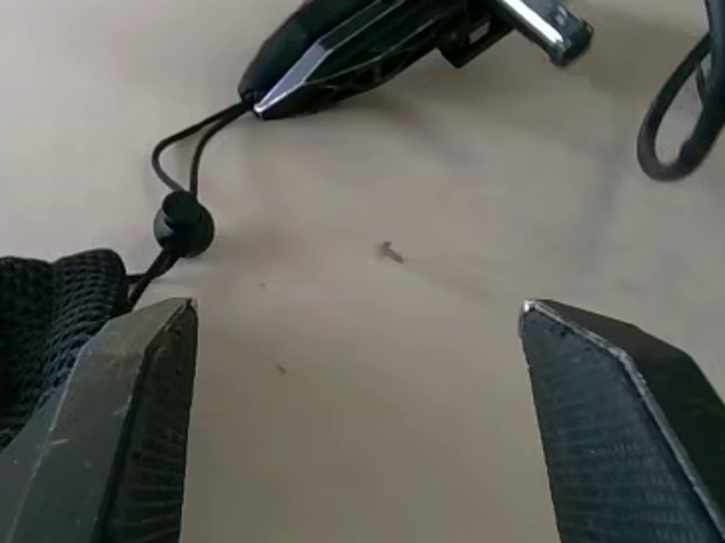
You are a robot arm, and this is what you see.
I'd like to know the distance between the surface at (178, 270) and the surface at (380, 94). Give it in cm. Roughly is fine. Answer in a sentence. Going straight from the surface at (178, 270) to the surface at (380, 94) covers 10 cm.
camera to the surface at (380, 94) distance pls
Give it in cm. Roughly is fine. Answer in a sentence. The surface at (380, 94) lies at roughly 26 cm from the camera.
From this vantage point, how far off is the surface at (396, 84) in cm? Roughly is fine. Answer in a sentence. From the lens, the surface at (396, 84) is about 26 cm away.
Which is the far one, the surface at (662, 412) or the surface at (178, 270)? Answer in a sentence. Between the surface at (662, 412) and the surface at (178, 270), the more distant from the lens is the surface at (178, 270).
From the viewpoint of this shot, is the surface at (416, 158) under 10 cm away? no
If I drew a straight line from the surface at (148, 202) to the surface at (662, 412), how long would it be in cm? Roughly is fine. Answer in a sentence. A straight line from the surface at (148, 202) to the surface at (662, 412) would be 16 cm long.
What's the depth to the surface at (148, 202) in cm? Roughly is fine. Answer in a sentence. The surface at (148, 202) sits 20 cm from the camera.
